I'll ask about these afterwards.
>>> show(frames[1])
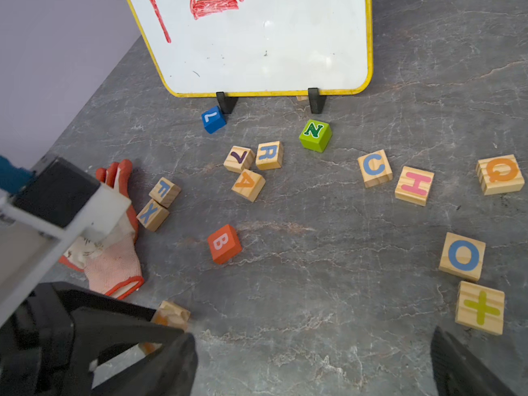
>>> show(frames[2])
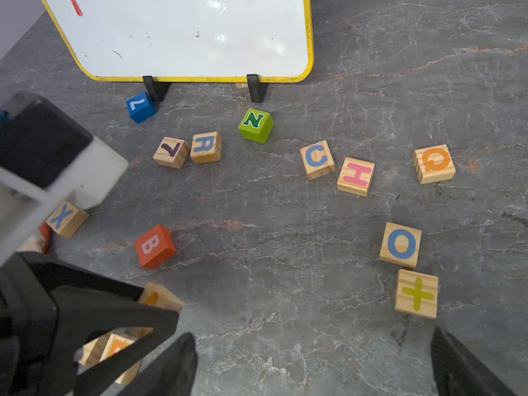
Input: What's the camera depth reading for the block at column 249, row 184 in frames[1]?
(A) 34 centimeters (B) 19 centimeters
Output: (A) 34 centimeters
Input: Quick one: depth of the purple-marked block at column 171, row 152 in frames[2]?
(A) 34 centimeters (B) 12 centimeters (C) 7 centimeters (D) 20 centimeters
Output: (A) 34 centimeters
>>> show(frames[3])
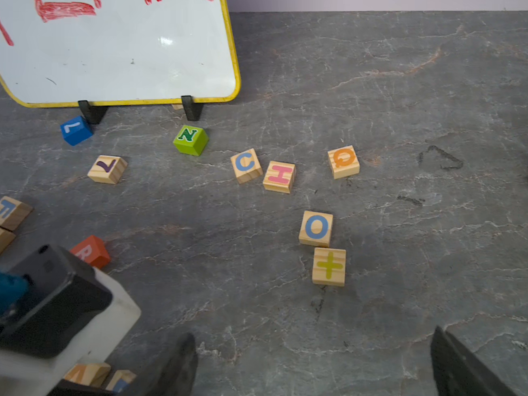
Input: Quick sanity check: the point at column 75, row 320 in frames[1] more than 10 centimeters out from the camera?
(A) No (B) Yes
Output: (B) Yes
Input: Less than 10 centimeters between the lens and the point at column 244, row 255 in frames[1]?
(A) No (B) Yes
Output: (A) No
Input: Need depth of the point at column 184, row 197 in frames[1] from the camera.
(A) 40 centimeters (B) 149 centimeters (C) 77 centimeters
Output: (A) 40 centimeters
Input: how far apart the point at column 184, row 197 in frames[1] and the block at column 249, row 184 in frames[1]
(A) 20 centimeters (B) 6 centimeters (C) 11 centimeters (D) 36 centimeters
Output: (C) 11 centimeters
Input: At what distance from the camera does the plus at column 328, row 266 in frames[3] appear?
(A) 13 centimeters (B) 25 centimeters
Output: (B) 25 centimeters
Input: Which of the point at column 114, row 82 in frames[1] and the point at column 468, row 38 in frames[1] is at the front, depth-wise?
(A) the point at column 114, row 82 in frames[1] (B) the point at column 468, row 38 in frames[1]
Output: (B) the point at column 468, row 38 in frames[1]
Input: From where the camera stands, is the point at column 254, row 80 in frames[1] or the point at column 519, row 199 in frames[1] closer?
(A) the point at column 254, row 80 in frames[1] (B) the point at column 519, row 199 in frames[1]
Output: (B) the point at column 519, row 199 in frames[1]
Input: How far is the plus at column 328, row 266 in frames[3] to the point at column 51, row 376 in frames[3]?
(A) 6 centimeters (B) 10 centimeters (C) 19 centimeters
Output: (C) 19 centimeters
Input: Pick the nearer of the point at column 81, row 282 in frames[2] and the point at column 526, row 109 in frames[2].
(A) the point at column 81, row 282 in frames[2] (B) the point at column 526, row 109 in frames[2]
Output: (A) the point at column 81, row 282 in frames[2]
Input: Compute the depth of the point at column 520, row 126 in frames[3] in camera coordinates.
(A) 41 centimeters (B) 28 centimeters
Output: (B) 28 centimeters
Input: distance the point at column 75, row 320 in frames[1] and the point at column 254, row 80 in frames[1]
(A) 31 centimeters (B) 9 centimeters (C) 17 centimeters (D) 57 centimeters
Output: (A) 31 centimeters
